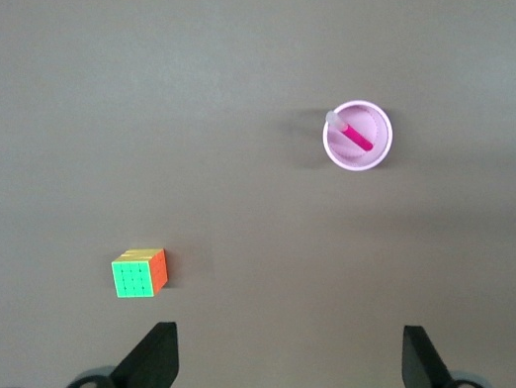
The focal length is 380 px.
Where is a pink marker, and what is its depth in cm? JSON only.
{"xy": [334, 120], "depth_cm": 48.0}
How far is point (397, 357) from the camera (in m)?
0.681
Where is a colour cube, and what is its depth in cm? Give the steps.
Pixel: (140, 277)
Edges: (114, 274), (166, 271)
Apparent span = sqrt((166 - 114)^2 + (274 - 271)^2) = 52 px
Actual span: about 7.9 cm
Distance from the camera = focal length * actual span / apparent span = 380 * 7.9 / 52 = 57.7 cm
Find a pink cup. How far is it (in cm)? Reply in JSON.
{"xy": [365, 117], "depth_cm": 57.9}
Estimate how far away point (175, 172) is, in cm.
61.2
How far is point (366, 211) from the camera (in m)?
0.621
